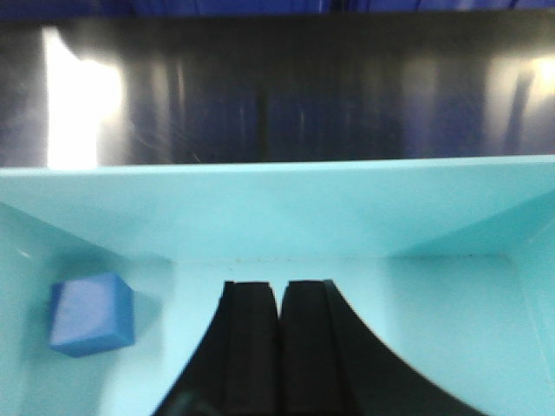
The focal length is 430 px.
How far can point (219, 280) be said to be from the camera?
0.28 meters

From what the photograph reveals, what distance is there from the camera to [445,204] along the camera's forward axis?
0.23 m

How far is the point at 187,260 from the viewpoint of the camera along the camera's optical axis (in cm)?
28.5

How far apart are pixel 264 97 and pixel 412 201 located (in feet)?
0.60

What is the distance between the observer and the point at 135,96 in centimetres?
36.7

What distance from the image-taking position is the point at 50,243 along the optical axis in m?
0.26

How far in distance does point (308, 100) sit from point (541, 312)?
0.742 feet

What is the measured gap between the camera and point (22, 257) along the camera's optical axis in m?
0.24

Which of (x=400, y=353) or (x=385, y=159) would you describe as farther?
(x=385, y=159)

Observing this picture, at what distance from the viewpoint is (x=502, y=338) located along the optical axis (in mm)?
259

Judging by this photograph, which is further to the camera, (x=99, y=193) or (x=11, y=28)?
(x=11, y=28)

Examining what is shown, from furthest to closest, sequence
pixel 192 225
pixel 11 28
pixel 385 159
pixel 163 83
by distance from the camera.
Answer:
pixel 11 28 → pixel 163 83 → pixel 385 159 → pixel 192 225

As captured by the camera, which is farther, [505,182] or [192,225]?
[192,225]

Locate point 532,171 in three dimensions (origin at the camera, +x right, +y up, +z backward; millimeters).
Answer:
(125, 11, -209)

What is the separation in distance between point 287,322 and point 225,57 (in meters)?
0.34

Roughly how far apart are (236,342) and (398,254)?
219mm

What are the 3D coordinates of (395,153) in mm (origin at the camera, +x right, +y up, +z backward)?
(92, 31, -332)

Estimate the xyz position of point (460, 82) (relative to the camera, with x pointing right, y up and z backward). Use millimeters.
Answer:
(159, 97, -372)

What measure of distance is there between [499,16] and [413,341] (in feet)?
1.11

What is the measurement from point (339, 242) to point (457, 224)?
0.07 m

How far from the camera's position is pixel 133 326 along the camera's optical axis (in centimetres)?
26.0

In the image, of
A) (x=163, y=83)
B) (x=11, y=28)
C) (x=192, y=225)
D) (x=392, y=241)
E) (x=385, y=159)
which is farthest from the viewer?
(x=11, y=28)

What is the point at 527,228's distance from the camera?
25.3 cm
